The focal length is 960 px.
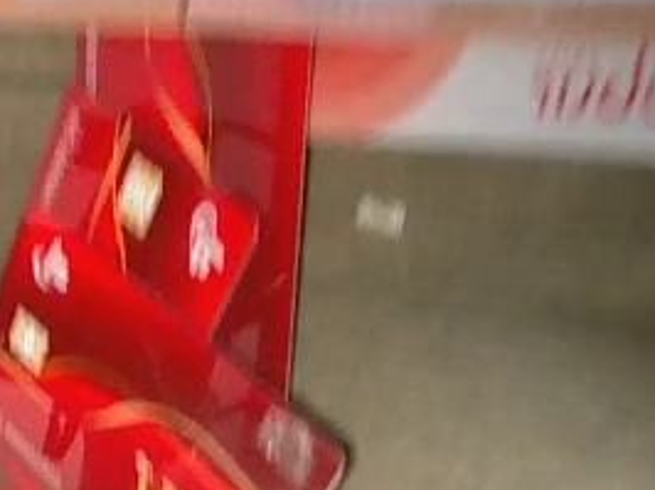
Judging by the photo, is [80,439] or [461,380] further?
[80,439]

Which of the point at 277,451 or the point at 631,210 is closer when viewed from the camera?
the point at 631,210

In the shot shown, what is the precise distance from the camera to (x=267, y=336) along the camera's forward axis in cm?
16.5

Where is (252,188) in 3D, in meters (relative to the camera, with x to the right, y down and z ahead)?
(-0.013, -0.009, 0.165)

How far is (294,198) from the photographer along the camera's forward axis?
0.528ft

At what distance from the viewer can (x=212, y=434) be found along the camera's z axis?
17.1 centimetres

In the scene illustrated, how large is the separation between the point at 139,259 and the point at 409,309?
0.183 feet

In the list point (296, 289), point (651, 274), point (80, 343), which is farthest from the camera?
point (80, 343)

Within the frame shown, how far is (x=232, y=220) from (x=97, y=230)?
0.033m

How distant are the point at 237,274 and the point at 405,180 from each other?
35 millimetres

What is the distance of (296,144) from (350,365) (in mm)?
37

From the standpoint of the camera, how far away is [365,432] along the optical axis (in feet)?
0.510

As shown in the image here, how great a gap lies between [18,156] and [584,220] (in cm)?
11.7

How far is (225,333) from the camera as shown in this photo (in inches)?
6.65

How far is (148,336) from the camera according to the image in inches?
7.04

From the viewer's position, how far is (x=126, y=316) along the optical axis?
0.182 meters

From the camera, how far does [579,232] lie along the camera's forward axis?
138mm

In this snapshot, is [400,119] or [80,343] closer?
[400,119]

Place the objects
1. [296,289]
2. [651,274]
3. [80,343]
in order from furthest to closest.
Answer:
[80,343]
[296,289]
[651,274]

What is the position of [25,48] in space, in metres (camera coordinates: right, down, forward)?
(-0.061, -0.040, 0.195)

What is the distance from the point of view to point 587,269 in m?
0.137

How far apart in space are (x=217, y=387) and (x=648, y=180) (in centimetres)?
7.8

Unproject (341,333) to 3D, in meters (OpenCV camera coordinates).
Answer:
(0.002, 0.015, 0.158)
